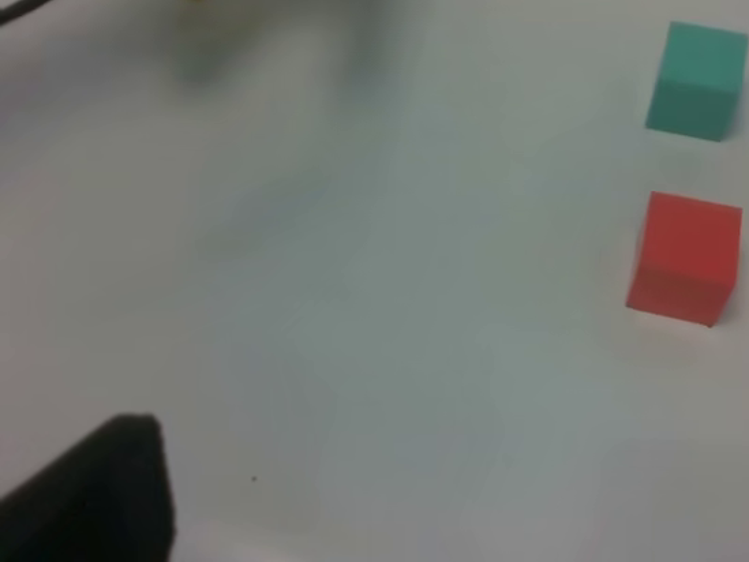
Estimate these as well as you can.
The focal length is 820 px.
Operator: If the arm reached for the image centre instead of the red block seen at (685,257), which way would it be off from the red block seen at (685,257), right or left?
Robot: left
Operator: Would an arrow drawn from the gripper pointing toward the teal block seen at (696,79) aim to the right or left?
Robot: right
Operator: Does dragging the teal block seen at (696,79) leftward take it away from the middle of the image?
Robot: no
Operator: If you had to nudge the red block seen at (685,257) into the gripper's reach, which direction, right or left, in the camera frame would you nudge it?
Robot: left
